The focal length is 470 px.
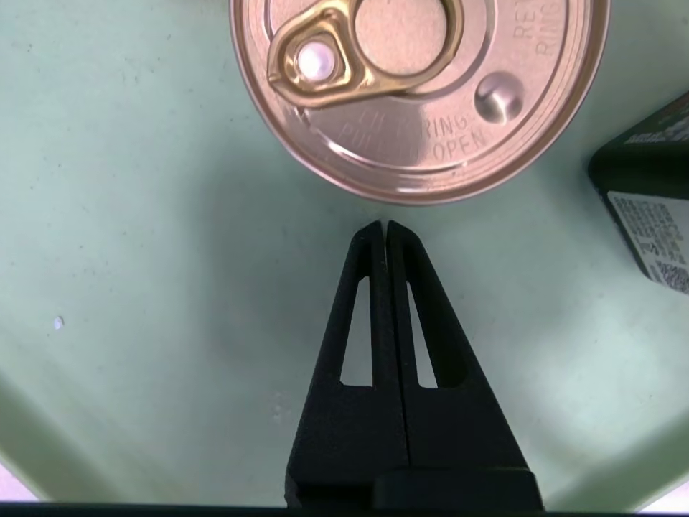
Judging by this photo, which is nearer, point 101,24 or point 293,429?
point 101,24

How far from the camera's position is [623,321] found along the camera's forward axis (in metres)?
0.125

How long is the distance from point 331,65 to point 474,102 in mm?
31

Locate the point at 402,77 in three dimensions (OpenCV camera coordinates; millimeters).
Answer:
(12, -38, 98)

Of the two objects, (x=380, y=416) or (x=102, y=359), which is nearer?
(x=380, y=416)

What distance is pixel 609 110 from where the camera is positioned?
111mm

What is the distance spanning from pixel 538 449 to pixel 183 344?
0.341ft

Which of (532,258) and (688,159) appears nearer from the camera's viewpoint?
(688,159)

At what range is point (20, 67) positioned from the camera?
0.340 feet

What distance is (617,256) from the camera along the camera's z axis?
0.395 feet

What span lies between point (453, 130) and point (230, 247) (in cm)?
5.9

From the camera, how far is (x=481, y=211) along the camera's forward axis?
11.6 cm

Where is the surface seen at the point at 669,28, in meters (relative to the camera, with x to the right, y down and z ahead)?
(0.075, -0.053, 0.107)

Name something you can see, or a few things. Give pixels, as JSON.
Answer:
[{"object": "gold pull-ring lid", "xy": [419, 94]}]

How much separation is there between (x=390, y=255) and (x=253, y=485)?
0.081 metres

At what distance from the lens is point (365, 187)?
10.4cm

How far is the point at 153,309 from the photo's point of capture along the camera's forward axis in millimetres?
118

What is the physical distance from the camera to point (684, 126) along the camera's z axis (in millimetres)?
93
